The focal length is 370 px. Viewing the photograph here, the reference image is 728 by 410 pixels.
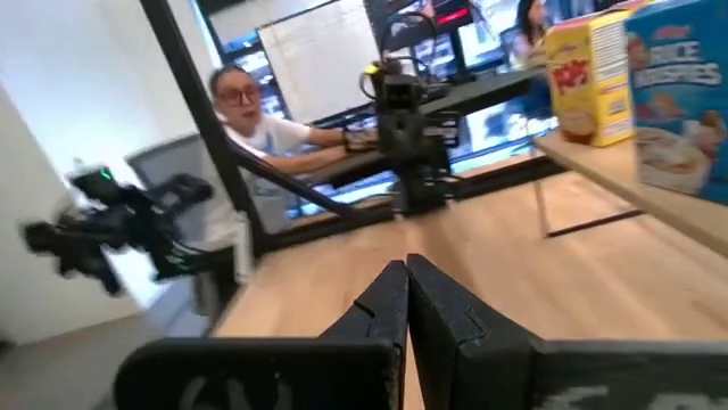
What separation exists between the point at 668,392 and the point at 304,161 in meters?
1.13

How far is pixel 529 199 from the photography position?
0.66m

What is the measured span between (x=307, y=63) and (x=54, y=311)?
2.96 metres

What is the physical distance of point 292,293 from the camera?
0.62 metres

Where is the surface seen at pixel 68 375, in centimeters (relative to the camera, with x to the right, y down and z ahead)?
(-202.0, 113.5, 244.4)

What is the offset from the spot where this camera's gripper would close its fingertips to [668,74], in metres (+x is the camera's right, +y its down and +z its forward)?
(0.180, -0.102, 0.124)

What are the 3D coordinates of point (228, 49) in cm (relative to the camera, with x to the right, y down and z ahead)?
(-128.1, -141.0, 330.7)

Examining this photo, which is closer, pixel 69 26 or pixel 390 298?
pixel 390 298

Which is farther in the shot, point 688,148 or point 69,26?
point 69,26

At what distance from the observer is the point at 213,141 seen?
28.68 inches

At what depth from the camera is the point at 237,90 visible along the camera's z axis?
4.222ft

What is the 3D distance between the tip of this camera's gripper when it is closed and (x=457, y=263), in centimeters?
45.3

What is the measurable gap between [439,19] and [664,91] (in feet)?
3.55

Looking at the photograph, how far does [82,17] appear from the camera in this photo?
8.316ft

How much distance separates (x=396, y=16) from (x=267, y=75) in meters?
2.36

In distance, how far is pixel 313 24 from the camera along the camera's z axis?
10.167 feet

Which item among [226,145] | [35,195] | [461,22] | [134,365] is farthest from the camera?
[35,195]

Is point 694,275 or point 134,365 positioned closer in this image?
point 134,365

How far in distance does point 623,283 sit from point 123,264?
3.24 meters

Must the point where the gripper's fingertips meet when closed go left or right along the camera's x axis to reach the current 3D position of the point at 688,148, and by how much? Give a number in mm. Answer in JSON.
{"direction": "right", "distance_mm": 196}

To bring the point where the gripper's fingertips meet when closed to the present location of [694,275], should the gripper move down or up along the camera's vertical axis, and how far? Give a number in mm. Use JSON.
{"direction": "down", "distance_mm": 54}

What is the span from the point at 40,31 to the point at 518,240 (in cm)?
312.7

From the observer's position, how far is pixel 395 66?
23.02 inches

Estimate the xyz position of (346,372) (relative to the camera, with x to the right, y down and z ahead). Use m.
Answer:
(-0.002, 0.016, 0.035)

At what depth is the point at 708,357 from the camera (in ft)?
0.11

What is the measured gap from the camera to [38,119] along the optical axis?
2263 mm

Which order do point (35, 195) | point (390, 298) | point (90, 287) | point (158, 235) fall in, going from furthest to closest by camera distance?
point (90, 287), point (35, 195), point (158, 235), point (390, 298)
